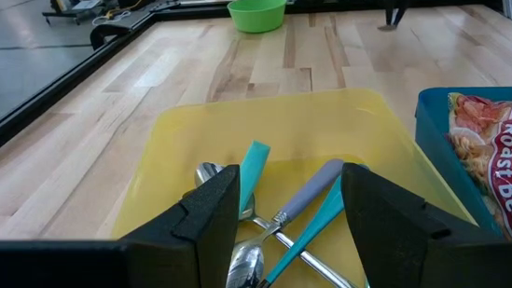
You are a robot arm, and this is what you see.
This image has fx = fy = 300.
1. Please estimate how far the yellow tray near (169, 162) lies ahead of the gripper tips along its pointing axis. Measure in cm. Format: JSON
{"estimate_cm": 12.3}
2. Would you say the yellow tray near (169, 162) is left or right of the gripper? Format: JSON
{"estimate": "left"}
